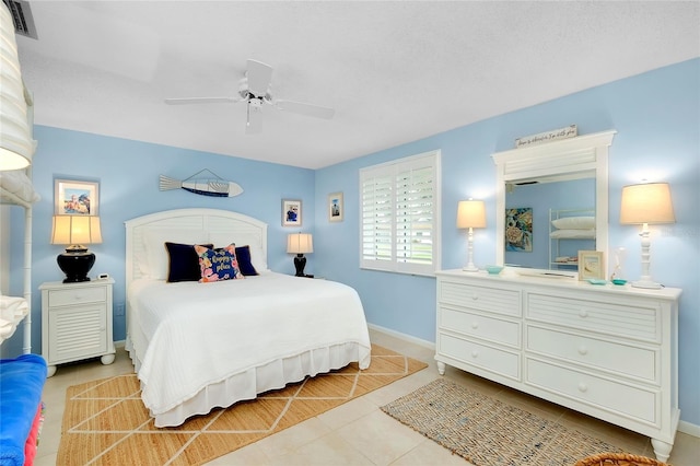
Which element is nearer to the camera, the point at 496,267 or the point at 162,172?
the point at 496,267

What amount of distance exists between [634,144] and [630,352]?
4.70 feet

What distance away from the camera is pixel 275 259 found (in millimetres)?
5012

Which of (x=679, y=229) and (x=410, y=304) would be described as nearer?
(x=679, y=229)

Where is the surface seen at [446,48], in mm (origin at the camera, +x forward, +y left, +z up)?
(1966, -583, 1110)

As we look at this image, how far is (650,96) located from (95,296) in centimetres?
484

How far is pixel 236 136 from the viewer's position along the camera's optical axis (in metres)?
3.68

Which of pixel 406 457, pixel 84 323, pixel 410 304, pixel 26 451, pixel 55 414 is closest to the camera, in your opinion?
pixel 26 451

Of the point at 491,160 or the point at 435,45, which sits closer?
the point at 435,45

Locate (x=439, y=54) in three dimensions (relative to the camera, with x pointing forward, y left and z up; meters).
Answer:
(2.03, -0.55, 1.11)

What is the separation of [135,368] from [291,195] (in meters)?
3.05

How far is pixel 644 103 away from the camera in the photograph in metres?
2.28

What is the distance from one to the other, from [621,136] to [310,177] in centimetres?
406

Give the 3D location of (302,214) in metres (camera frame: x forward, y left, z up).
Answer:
(5.33, 0.78, 0.29)

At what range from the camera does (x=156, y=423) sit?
2.09 metres

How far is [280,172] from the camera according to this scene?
16.7ft

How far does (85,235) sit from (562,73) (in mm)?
4260

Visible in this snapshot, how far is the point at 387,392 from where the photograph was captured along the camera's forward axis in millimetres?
2676

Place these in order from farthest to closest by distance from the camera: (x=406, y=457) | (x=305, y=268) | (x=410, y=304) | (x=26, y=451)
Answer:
(x=305, y=268)
(x=410, y=304)
(x=406, y=457)
(x=26, y=451)

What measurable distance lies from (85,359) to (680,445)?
4801 mm

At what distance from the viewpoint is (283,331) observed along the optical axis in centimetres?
261

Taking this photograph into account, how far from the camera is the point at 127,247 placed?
146 inches

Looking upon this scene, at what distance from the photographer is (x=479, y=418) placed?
228 cm
